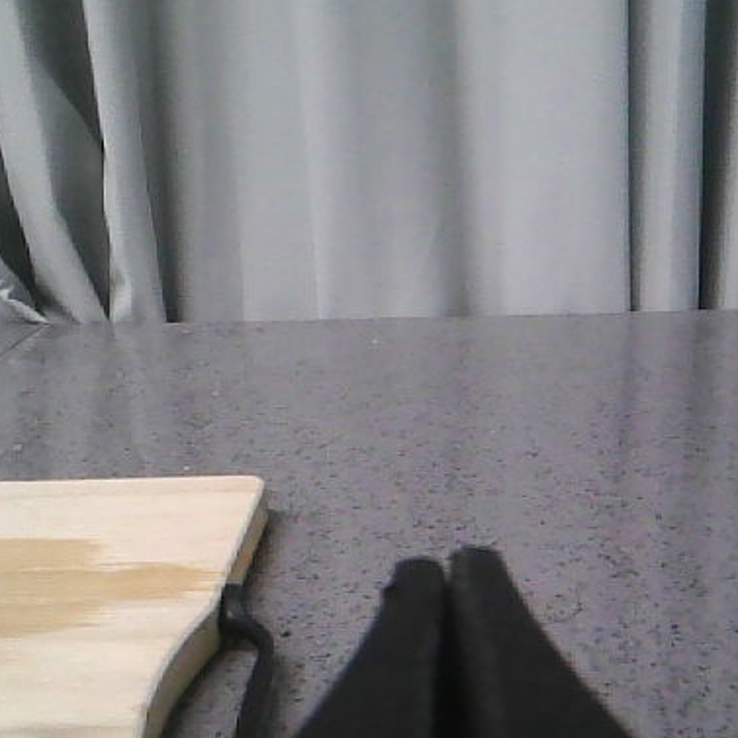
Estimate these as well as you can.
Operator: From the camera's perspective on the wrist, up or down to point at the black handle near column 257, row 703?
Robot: down
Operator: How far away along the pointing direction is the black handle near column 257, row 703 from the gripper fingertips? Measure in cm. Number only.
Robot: 12.0
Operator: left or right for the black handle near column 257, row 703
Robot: left
